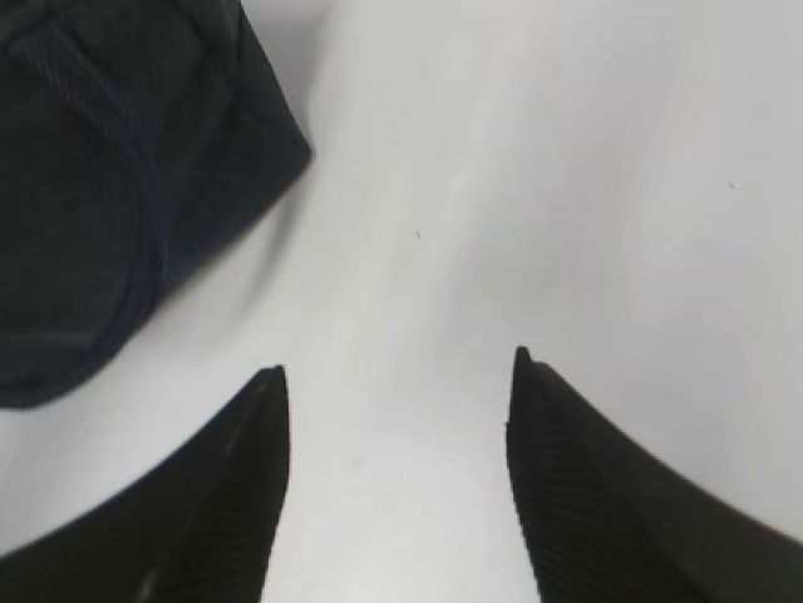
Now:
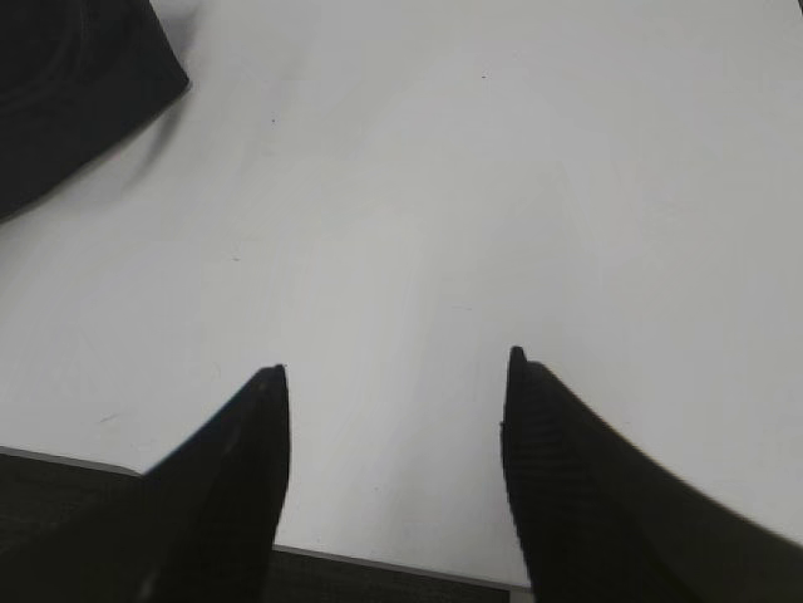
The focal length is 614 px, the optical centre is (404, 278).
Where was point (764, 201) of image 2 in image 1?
out of view
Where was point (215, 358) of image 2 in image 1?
out of view
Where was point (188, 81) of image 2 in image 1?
[311, 149]
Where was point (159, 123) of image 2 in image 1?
[275, 216]
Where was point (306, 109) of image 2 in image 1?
[461, 215]
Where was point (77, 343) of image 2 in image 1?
hidden
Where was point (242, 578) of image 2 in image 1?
on the gripper
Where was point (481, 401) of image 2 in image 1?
out of view
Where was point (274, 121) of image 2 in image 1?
[417, 231]
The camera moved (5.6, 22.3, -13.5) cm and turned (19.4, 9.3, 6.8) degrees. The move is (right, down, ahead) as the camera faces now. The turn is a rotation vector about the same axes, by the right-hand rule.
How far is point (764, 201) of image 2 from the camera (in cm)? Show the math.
Match in image 1: out of view, so can't triangulate
Depth ≈ 44.4 cm
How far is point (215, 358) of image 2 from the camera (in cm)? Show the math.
Match in image 1: out of view, so can't triangulate
Depth ≈ 37.5 cm
